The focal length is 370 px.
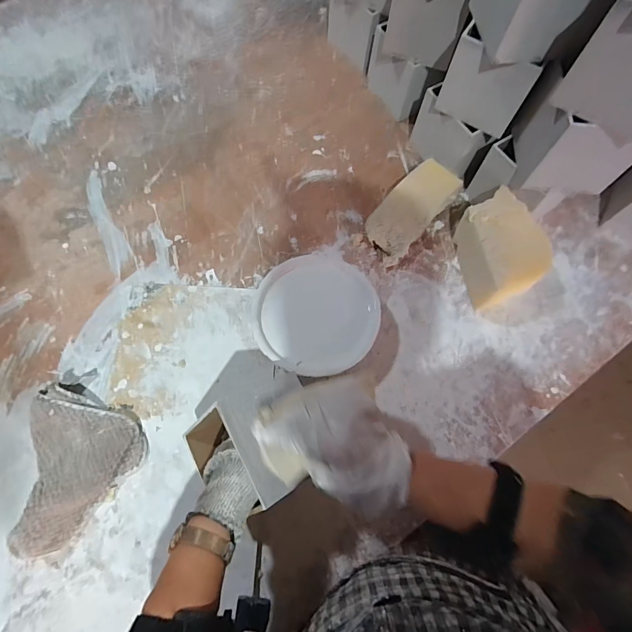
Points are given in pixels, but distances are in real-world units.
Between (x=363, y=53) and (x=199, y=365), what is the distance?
2.140ft

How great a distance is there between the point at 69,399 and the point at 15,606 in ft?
0.782

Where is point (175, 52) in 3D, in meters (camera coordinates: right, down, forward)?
(-0.279, -0.524, 0.733)

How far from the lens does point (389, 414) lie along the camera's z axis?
0.520m

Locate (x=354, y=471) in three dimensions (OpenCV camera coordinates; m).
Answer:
(0.032, 0.130, 0.308)

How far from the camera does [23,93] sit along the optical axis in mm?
684

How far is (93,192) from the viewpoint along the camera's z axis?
0.629 metres

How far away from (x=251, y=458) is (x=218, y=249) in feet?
1.172

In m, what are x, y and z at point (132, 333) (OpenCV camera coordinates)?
(-0.270, 0.026, 0.543)

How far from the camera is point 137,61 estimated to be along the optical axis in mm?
723

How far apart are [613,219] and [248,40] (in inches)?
29.80

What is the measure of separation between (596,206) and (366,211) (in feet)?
1.298

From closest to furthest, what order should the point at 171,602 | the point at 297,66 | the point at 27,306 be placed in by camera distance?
the point at 171,602 < the point at 27,306 < the point at 297,66

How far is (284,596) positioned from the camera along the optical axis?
436mm

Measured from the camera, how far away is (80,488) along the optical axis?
44.8 cm

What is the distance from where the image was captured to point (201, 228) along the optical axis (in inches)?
23.88

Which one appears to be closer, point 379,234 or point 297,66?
point 379,234

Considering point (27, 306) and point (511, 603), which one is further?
point (27, 306)

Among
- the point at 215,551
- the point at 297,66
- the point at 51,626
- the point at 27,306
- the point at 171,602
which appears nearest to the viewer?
the point at 171,602

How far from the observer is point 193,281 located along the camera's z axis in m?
0.576

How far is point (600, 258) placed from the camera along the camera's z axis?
60.1 cm

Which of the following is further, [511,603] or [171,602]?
[511,603]

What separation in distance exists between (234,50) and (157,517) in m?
0.832
